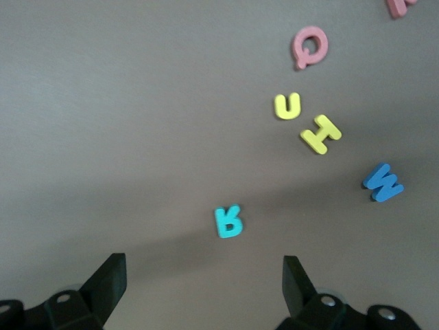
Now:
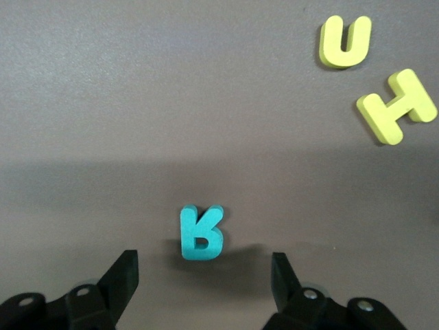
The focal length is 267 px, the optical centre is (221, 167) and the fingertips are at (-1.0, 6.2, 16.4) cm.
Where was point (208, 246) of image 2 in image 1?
[233, 228]
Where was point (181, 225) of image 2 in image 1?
[216, 219]
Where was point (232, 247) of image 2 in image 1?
[248, 226]
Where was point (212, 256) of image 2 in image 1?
[237, 233]
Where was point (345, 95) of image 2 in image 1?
[293, 131]
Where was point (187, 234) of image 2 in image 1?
[220, 223]
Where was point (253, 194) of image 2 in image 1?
[254, 194]
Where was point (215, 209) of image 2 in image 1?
[234, 206]
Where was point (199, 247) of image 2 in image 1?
[229, 229]
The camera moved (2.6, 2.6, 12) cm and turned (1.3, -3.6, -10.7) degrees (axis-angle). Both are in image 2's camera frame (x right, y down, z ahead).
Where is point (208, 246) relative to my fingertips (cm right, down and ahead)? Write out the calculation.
Match in image 1: (233, 228)
Lens distortion: small
With the camera's turn undone = (233, 228) rotated by (-1.3, 3.6, 10.7) degrees = (238, 237)
Shift in x = 238 - 208 = 30 px
Pixels from centre = 238 - 221 = 17 px
Depth = (focal length * move right - pixels from centre * move ahead) / shift = (267 * 2.6 - 17 * 12) / 30 = (694.2 - 204) / 30 = 490.2 / 30 = 16.3 cm
Right of the camera = (x - centre x) * depth / focal length = (208 - 221) * 16.3 / 267 = -0.8 cm
Down from the camera = (y - centre y) * depth / focal length = (246 - 167) * 16.3 / 267 = 4.8 cm
From the fingertips = (right, down, depth) - fingertips = (-0.8, 4.8, 16.3) - (-1.0, 6.2, 16.4) = (0.2, -1.4, -0.1) cm
If I closed now, would that point be between the fingertips? maybe
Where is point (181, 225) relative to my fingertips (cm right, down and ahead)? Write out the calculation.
Match in image 1: (216, 219)
Lens distortion: small
With the camera's turn undone = (216, 219) rotated by (-1.3, 3.6, 10.7) degrees = (223, 225)
Shift in x = 223 - 181 = 42 px
Pixels from centre = 223 - 221 = 2 px
Depth = (focal length * move right - pixels from centre * move ahead) / shift = (267 * 2.6 - 2 * 12) / 42 = (694.2 - 24) / 42 = 670.2 / 42 = 16.0 cm
Right of the camera = (x - centre x) * depth / focal length = (181 - 221) * 16.0 / 267 = -2.4 cm
Down from the camera = (y - centre y) * depth / focal length = (225 - 167) * 16.0 / 267 = 3.5 cm
From the fingertips = (right, down, depth) - fingertips = (-2.4, 3.5, 16.0) - (-1.0, 6.2, 16.4) = (-1.4, -2.7, -0.4) cm
If I closed now, would that point be between the fingertips? no
